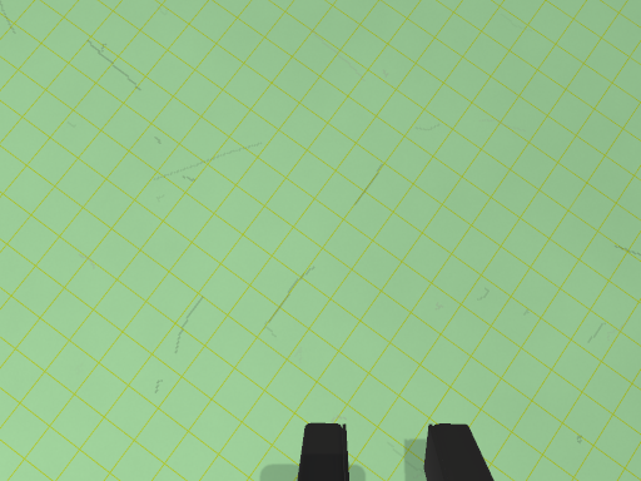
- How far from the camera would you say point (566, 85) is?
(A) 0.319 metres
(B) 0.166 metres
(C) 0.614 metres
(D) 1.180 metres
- B
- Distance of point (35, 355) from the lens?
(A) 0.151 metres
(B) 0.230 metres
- A
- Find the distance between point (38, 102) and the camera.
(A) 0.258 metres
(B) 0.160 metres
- B
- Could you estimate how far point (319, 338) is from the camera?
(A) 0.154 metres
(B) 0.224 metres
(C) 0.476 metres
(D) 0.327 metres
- A
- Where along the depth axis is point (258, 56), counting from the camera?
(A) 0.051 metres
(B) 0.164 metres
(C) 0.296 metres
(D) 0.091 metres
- B
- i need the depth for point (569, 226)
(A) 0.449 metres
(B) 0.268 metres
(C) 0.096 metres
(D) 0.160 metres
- D
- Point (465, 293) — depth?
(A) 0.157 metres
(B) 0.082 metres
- A
